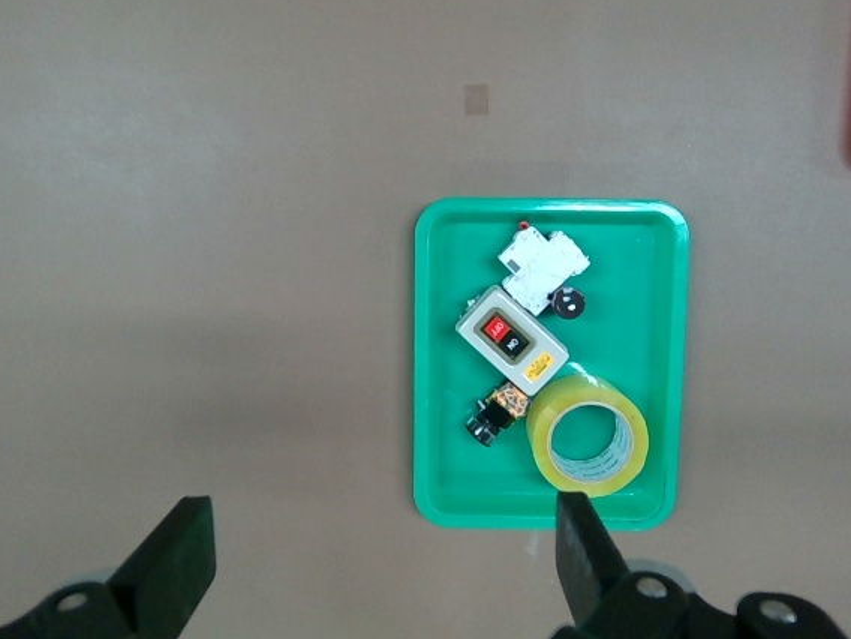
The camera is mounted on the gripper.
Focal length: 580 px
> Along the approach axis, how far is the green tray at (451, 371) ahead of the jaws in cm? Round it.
43 cm
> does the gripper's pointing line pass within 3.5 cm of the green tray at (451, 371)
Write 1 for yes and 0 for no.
0
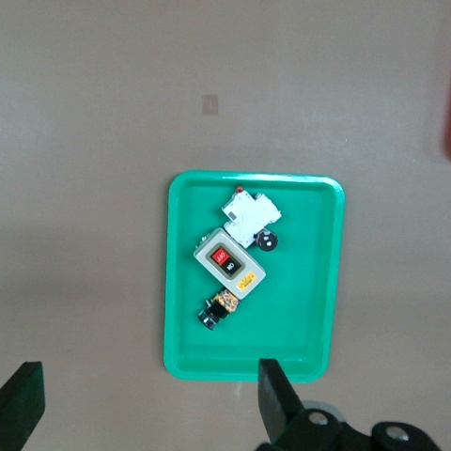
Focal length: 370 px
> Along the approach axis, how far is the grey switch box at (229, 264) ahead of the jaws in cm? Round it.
36 cm
